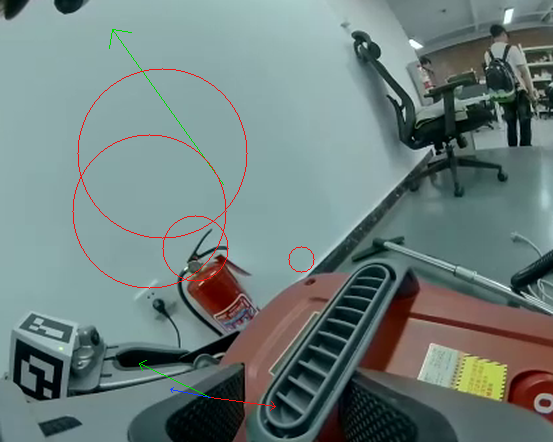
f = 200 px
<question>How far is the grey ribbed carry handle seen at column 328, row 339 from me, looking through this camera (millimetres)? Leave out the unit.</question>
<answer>77</answer>
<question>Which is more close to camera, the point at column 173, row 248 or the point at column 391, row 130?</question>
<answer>point at column 173, row 248</answer>
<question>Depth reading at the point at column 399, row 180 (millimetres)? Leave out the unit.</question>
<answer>1311</answer>
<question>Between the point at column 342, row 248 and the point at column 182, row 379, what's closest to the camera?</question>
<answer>point at column 182, row 379</answer>
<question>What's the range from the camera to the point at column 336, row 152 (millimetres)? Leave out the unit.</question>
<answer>958</answer>
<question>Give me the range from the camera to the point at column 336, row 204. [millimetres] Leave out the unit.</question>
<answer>934</answer>
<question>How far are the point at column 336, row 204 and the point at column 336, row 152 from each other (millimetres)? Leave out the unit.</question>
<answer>256</answer>
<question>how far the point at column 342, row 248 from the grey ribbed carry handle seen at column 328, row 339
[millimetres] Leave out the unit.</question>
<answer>899</answer>
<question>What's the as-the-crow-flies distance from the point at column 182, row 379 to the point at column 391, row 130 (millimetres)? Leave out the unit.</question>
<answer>1670</answer>
